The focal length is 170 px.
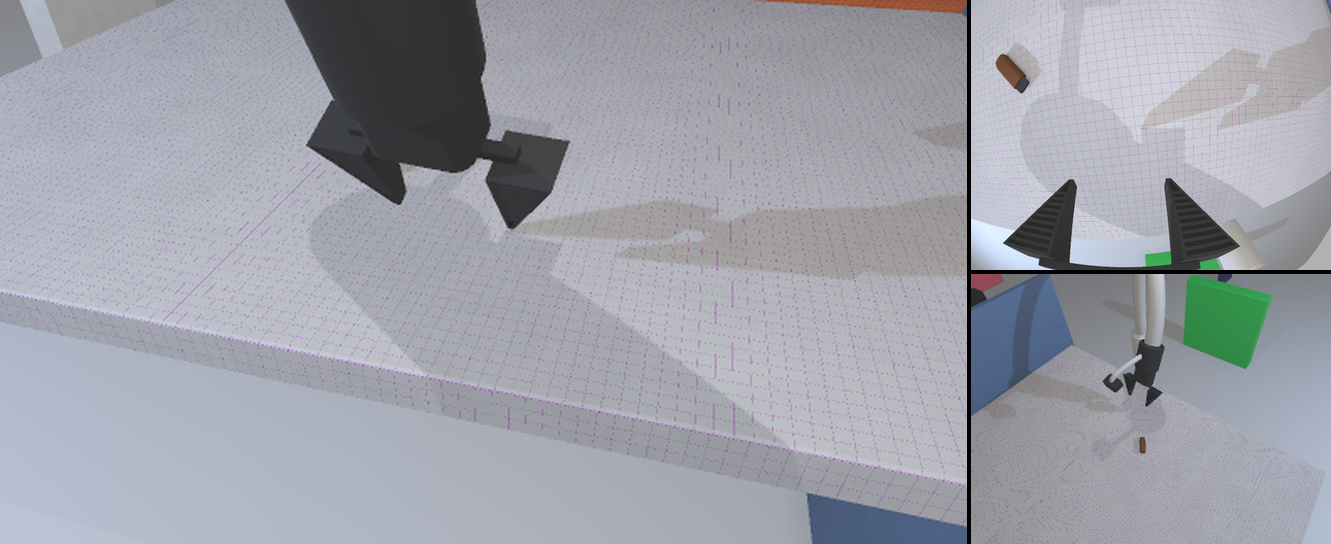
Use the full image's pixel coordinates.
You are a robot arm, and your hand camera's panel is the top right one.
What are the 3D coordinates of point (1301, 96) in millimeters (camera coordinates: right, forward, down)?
(206, 159, -50)

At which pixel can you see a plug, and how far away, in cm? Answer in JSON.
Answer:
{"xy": [1012, 73], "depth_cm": 11.0}

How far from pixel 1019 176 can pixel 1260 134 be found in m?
0.277

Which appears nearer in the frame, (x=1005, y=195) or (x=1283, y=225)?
(x=1005, y=195)

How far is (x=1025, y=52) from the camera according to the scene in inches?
4.55

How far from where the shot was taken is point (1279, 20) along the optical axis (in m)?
0.132

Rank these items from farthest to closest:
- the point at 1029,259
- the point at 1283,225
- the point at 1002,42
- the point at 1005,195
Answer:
the point at 1283,225 > the point at 1029,259 > the point at 1005,195 > the point at 1002,42

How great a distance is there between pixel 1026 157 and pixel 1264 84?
266mm

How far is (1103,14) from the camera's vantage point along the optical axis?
0.386 feet

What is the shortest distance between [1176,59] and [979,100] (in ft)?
0.729

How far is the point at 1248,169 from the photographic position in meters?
0.171

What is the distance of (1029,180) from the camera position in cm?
14.7

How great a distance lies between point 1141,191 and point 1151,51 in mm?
132

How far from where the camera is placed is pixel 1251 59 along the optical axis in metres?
0.141

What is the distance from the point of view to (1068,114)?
13.6 cm

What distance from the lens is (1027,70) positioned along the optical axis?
120 mm

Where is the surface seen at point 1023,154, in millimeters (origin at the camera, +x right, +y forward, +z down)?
(-132, 139, 20)
